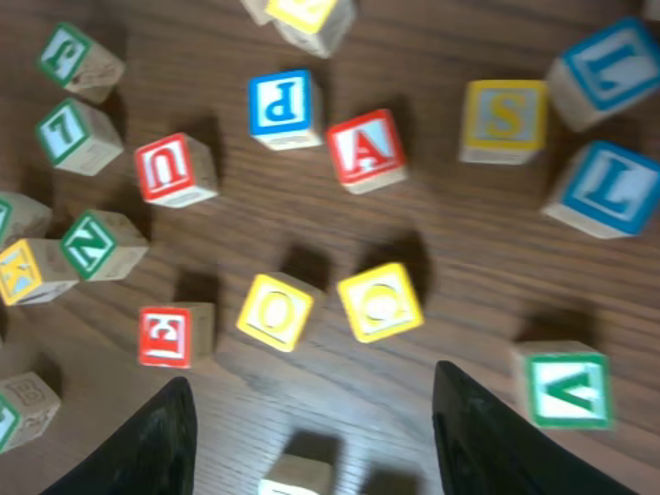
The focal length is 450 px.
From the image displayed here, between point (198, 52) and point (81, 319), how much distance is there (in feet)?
0.589

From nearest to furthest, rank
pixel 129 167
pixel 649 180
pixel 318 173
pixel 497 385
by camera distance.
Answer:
pixel 649 180
pixel 497 385
pixel 318 173
pixel 129 167

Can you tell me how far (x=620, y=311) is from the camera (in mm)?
210

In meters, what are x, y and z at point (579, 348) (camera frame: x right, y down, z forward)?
(0.104, 0.042, 0.194)

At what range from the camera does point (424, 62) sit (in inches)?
9.13

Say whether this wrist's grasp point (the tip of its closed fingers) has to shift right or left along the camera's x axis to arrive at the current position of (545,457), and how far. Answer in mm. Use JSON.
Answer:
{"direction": "right", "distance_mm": 35}

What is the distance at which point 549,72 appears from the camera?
0.720 feet

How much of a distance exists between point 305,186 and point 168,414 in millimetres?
178

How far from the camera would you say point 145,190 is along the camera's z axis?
0.230 m

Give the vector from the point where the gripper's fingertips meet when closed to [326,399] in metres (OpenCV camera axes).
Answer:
(0.004, 0.046, 0.142)

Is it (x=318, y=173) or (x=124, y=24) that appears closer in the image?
(x=318, y=173)

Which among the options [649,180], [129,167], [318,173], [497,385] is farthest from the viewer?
[129,167]

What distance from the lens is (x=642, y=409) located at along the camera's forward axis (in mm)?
207

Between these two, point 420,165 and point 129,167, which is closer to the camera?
point 420,165

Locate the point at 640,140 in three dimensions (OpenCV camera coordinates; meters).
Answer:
(0.141, -0.049, 0.211)

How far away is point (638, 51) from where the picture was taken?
0.185 metres

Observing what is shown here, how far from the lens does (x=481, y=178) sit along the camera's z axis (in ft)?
0.736

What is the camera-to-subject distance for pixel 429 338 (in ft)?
0.744

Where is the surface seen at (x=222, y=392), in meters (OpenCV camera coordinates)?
(-0.061, 0.082, 0.249)

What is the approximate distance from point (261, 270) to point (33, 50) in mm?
222

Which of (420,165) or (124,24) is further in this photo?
(124,24)

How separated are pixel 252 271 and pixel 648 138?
0.201 m

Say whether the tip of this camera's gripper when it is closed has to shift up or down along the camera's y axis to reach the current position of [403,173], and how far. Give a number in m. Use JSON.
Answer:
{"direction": "up", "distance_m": 0.070}

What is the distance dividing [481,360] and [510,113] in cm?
11.6

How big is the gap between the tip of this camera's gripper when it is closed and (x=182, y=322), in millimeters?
145

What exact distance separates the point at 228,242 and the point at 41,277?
10.9cm

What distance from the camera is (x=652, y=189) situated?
18.2 cm
